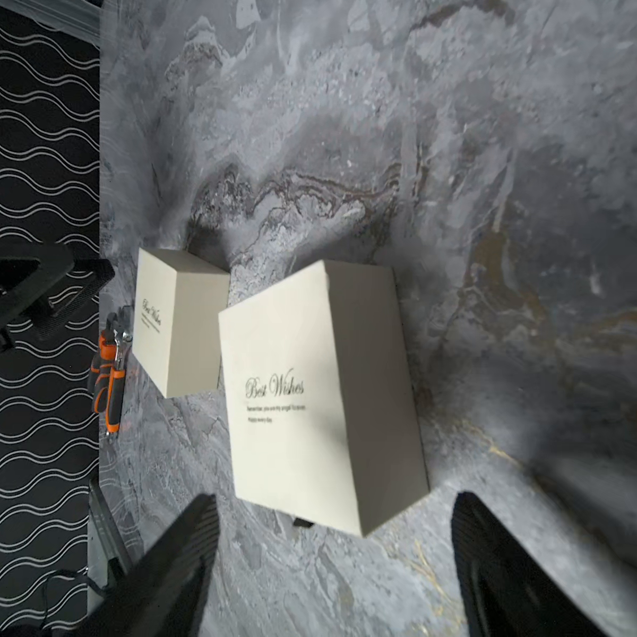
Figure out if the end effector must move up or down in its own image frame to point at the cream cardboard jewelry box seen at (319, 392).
up
